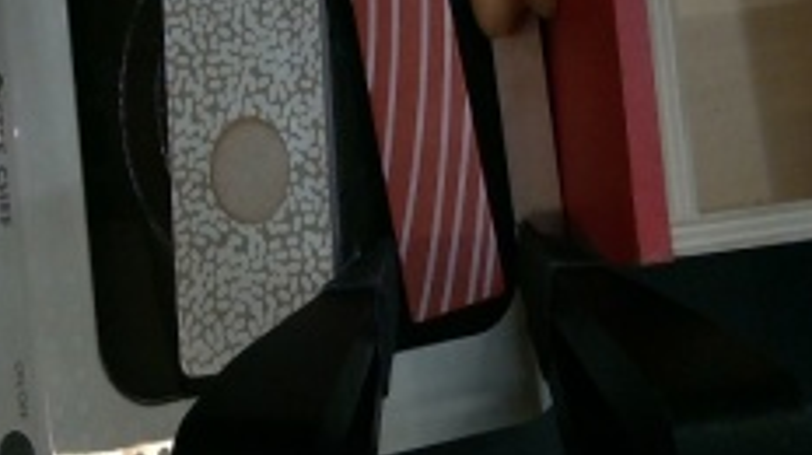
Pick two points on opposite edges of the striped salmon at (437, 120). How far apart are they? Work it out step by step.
Actual size ≈ 2.6 cm
Opposite edges: (375, 132), (471, 114)
Apparent size = √((471 - 375)² + (132 - 114)²) = 98 px
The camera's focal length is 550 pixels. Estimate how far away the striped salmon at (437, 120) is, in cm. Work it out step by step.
Distance from the camera = focal length · actual size / apparent size = 550 · 2.6 / 98 = 14.6 cm
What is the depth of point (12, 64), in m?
0.15
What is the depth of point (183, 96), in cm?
13.7
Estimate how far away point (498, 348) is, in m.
0.15
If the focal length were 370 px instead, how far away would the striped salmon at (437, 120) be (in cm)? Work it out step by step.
Distance from the camera = focal length · actual size / apparent size = 370 · 2.6 / 98 = 9.8 cm
